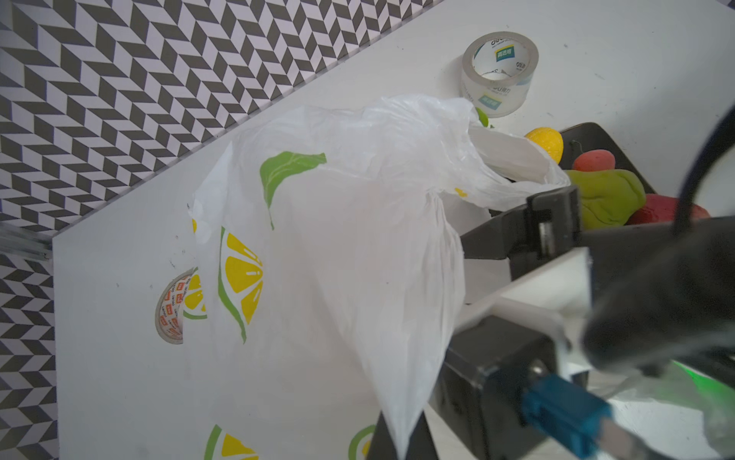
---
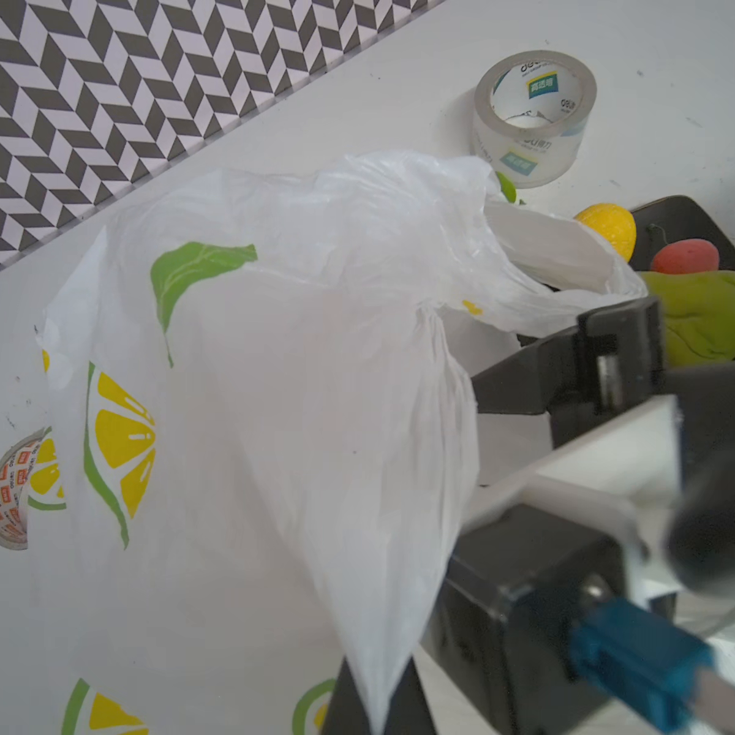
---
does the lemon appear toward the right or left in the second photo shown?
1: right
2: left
1
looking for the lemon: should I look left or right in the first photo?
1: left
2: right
2
